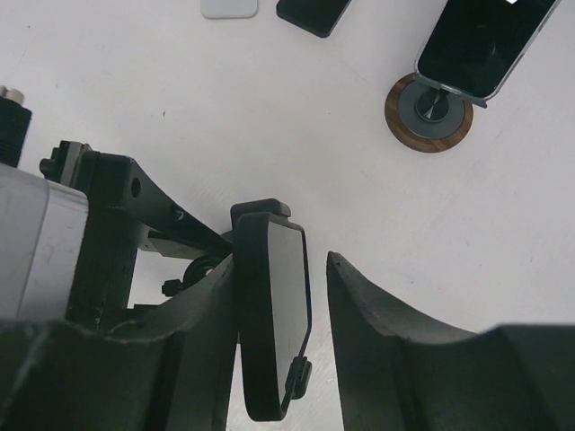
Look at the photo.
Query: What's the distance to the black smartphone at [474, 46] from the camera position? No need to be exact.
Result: The z-distance from the camera to the black smartphone at [474, 46] is 28 centimetres.
